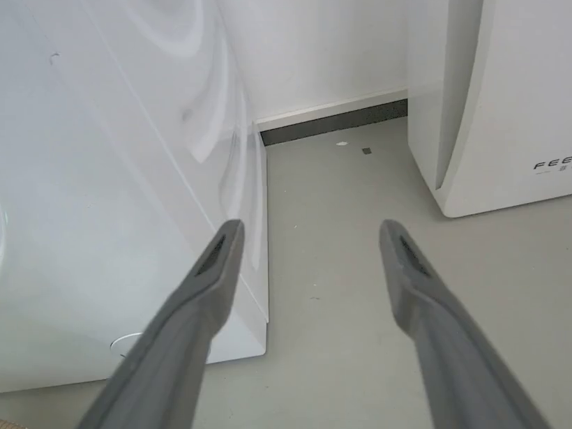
### I need to know which is nearer the camera, the surface at (217, 64) or the surface at (566, 334).
The surface at (566, 334).

### I need to know which is nearer the camera, the washing machine @ (35, 171) or the surface at (452, 257).
The washing machine @ (35, 171).

### I need to know which is nearer the camera, the surface at (445, 408) or the surface at (26, 309).
The surface at (445, 408).

### I need to know which is nearer the camera, the surface at (271, 402) or the surface at (304, 314).
The surface at (271, 402).

### Distance from the washing machine @ (35, 171) to the surface at (304, 314), in cm? Round it.
38 cm.

### How far does the surface at (566, 334) sit from the surface at (445, 408), in cm? Round it.
47 cm.

### Can you measure the surface at (271, 402) to the surface at (452, 257), in cm? Round it.
33 cm.

